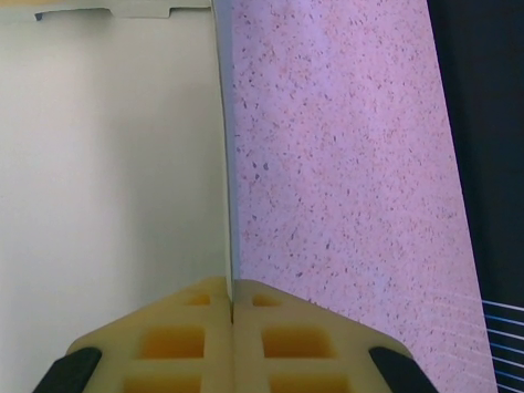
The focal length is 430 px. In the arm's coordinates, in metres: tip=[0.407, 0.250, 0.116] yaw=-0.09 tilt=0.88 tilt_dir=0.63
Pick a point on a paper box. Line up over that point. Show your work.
Paper box: pixel (54, 193)
Going straight down, the gripper lands at: (53, 243)
Offset right in the image ≈ 0.000 m
Offset up in the image ≈ 0.019 m
Image right, in the arm's axes = (cos(yaw), sin(yaw)) = (cos(-0.09), sin(-0.09)) = (0.996, -0.090)
Image up, in the arm's axes = (-sin(yaw), cos(yaw)) = (0.090, 0.996)
Move = offset right · image right + offset up · image up = 0.000 · (0.996, -0.090) + 0.019 · (0.090, 0.996) = (0.002, 0.019) m
New position = tip + move = (0.407, 0.250) + (0.002, 0.019) = (0.409, 0.269) m
Length of the move = √(0.002² + 0.019²) = 0.019 m
Lined up already (within 0.02 m)? 0.019 < 0.02, so yes
